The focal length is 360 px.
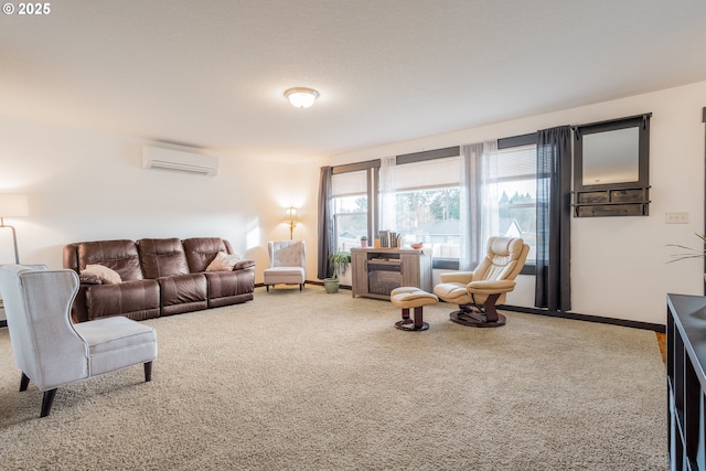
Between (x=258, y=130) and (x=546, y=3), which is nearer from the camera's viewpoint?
(x=546, y=3)

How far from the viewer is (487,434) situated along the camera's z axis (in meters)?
1.91

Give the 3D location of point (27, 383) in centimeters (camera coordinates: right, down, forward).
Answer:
(-232, 105, 254)

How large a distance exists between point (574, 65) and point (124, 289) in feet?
17.4

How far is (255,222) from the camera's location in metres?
6.91

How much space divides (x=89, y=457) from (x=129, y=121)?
4.06 metres

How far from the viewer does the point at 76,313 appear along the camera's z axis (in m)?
4.04

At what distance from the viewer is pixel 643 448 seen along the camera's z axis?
1.76 metres

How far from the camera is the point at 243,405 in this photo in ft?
7.44

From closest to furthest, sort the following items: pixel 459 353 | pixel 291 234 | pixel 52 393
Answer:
pixel 52 393, pixel 459 353, pixel 291 234

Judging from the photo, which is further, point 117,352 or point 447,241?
point 447,241

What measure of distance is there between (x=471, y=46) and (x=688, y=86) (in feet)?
8.53

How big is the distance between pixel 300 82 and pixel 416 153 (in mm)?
2762

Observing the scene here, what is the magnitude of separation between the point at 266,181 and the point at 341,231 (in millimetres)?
1813

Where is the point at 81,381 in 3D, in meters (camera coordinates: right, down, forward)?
(-1.92, 1.03, 2.52)

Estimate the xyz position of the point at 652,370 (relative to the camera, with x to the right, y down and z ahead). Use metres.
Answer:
(2.26, 1.01, 2.69)

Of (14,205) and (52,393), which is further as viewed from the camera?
(14,205)

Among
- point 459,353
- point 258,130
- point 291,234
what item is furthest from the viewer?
point 291,234

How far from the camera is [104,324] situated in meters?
2.72

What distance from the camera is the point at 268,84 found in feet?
11.2

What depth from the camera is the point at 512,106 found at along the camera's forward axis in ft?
13.6

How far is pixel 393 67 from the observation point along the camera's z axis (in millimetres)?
3102

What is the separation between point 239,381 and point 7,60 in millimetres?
3116
